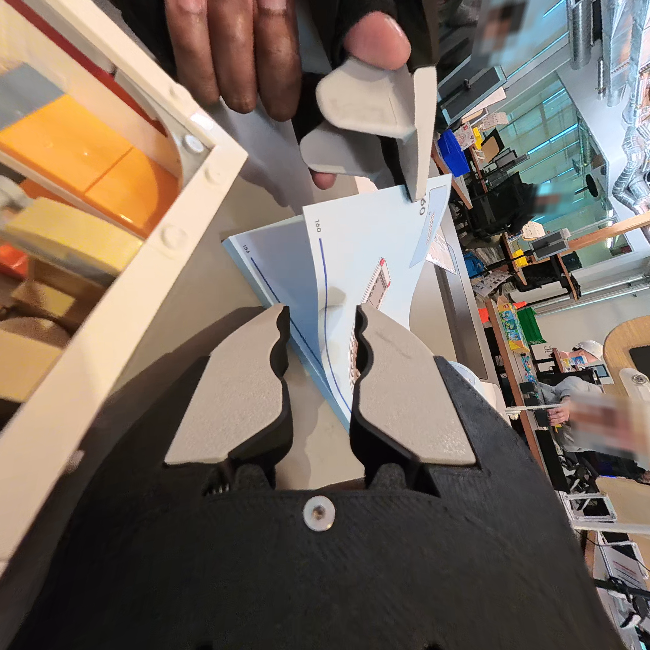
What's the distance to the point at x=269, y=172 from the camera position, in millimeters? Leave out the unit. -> 197
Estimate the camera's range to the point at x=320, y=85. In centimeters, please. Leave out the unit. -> 12.1
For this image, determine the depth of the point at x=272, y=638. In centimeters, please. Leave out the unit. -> 3.7
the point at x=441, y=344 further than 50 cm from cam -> Nope
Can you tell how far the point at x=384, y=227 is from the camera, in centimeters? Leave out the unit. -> 14.4
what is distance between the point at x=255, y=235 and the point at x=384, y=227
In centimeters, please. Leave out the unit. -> 7.4
